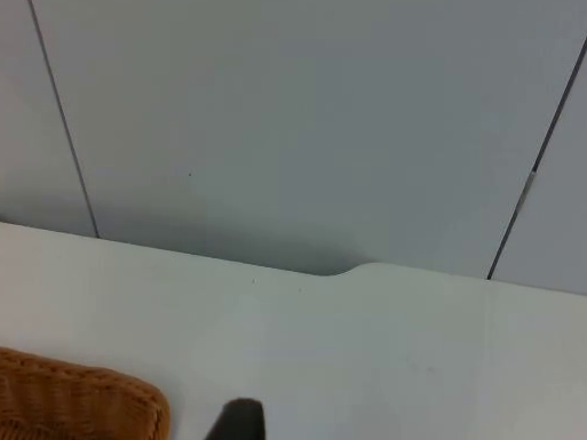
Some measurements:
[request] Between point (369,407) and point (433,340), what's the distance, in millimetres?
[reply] 95
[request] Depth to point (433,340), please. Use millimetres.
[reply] 634
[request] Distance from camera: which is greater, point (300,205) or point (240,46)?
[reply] point (300,205)
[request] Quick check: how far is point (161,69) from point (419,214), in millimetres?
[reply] 257
